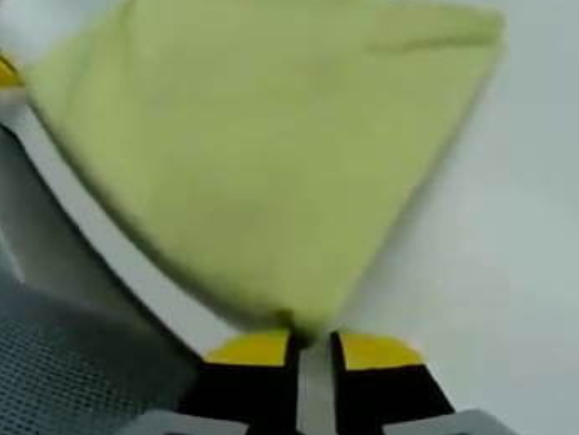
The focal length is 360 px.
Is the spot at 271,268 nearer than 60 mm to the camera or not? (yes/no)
no
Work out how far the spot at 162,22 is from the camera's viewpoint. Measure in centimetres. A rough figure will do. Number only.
24
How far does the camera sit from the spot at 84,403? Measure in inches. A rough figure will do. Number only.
6
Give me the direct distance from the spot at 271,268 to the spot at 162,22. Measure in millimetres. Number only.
223
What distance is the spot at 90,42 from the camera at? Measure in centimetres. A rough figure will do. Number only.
27
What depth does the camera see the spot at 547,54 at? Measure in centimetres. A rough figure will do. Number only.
15
